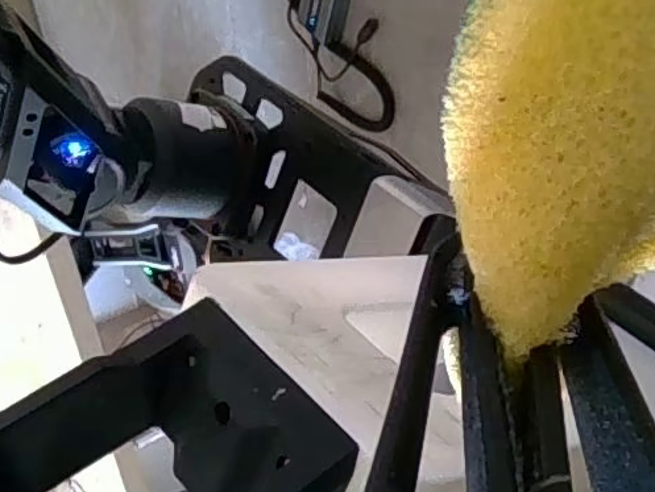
- Give me the depth of the spot at (367, 19).
- Roughly 1.861 meters from the viewpoint.
- Identify whichever of the spot at (367, 232) and the spot at (219, 8) lies farther from the camera.
- The spot at (219, 8) is the farther one.
- Depth of the spot at (85, 169) from the viewer?
- Somewhere near 0.561 meters.
- Measure how far the spot at (422, 19) and the spot at (37, 61) are from each other.
- 1.314 meters or so.
- Let me know the depth of the spot at (37, 61).
- 0.518 meters from the camera.
- How much more depth does the spot at (422, 19) have than the spot at (190, 131)?
- Looks like 1.103 meters.
- How far apart, point to point, are the spot at (190, 131) and the spot at (367, 232)?
- About 0.154 meters, straight-line.
